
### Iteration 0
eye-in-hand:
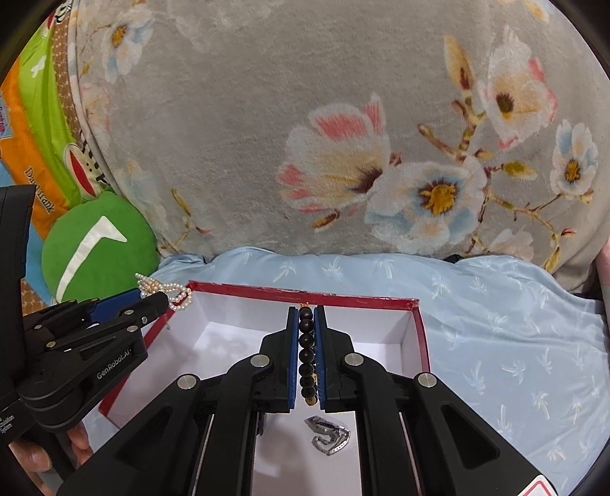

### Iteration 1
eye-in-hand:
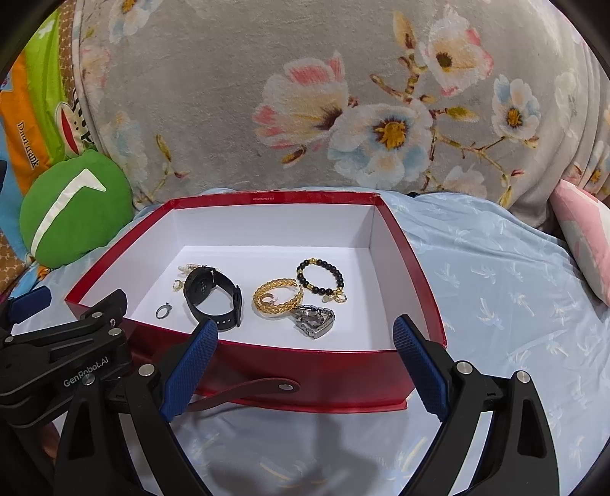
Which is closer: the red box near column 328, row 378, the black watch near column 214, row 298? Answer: The red box sits closer.
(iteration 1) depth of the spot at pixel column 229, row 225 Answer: Estimated at 0.350 meters.
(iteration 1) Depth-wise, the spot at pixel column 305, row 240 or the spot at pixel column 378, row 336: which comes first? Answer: Closer: the spot at pixel column 378, row 336
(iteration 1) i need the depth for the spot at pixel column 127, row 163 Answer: About 0.437 meters from the camera.
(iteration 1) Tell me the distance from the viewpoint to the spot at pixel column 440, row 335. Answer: 0.118 meters or so.
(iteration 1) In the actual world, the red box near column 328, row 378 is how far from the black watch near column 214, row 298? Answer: They're about 0.190 meters apart.
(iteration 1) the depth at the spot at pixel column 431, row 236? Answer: Approximately 0.358 meters.
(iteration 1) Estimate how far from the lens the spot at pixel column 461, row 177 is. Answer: I'd say 0.428 meters.
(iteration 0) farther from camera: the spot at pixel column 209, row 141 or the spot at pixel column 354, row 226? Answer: The spot at pixel column 354, row 226 is the farther one.
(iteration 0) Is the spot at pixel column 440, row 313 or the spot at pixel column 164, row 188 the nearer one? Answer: The spot at pixel column 440, row 313, by the look of it.
